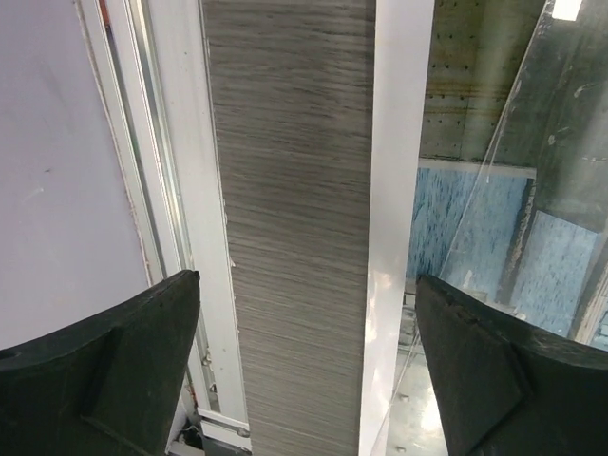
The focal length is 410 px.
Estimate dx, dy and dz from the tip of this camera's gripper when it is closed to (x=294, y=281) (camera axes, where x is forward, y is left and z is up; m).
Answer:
(0.024, 0.005, -0.004)

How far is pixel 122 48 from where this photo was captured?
0.165m

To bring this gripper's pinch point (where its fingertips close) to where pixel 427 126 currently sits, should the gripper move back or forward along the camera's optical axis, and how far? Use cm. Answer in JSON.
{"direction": "back", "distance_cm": 3.0}

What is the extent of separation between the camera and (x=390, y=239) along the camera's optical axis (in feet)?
0.475

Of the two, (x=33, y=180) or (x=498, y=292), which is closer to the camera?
(x=498, y=292)

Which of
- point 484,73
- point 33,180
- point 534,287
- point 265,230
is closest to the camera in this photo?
point 484,73

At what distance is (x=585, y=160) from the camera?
4.30 inches

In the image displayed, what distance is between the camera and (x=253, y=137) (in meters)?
0.141

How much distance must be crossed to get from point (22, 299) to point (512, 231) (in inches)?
8.22

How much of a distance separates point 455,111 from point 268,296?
111 mm

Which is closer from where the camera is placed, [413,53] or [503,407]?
[503,407]

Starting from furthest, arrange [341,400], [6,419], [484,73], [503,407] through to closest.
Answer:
1. [341,400]
2. [484,73]
3. [503,407]
4. [6,419]

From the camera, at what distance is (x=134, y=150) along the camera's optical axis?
210 mm

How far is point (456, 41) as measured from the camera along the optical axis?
0.104m

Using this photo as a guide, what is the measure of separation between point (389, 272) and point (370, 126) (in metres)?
0.056

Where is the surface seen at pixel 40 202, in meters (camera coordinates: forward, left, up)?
(0.191, 0.122, 0.012)

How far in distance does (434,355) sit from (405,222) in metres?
0.044

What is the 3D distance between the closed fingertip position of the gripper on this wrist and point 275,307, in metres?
0.043

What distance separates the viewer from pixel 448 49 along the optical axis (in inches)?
4.16

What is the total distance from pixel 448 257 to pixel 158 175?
0.138 metres

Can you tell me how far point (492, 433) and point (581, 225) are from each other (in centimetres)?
7.0

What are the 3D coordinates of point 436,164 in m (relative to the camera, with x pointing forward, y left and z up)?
(0.124, -0.041, 0.019)

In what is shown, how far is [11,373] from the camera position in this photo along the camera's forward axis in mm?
59

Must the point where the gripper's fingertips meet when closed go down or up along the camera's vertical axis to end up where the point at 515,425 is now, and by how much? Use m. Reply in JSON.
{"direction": "down", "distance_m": 0.019}

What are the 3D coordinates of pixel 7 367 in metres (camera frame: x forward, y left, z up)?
(0.064, 0.046, -0.022)

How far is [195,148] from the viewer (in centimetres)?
16.0

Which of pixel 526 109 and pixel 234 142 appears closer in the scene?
pixel 526 109
